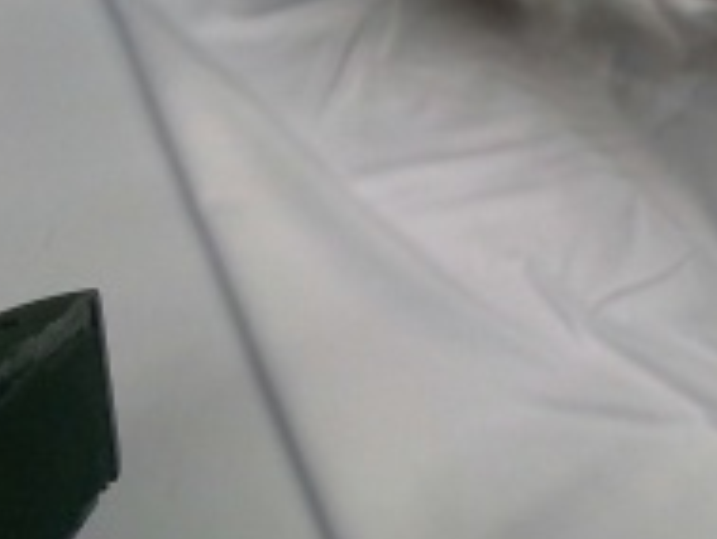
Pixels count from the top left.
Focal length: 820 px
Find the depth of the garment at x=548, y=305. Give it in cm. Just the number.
20.6
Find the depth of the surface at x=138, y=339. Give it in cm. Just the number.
17.7
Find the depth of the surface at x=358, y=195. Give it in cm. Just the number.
21.7
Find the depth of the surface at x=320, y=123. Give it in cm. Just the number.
23.3
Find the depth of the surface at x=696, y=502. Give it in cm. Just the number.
17.7
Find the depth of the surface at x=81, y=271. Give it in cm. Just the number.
18.6
